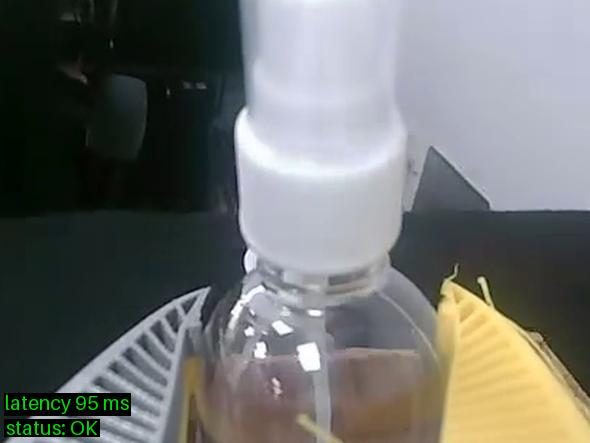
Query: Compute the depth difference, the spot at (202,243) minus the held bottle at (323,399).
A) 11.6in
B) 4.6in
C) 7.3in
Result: A
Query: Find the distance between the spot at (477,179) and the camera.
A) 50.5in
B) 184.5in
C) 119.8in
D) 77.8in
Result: A
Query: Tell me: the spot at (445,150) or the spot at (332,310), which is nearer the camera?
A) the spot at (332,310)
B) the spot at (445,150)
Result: A
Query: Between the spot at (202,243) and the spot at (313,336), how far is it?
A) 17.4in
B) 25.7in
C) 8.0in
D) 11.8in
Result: D
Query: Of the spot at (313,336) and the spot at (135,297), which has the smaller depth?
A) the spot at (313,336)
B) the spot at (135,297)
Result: A
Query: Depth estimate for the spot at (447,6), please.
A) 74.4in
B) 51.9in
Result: B
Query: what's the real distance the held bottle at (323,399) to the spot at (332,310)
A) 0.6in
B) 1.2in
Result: A
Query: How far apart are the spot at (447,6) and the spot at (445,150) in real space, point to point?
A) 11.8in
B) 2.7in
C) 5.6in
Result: A
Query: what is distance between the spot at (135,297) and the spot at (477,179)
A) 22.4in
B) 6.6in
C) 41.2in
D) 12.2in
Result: C
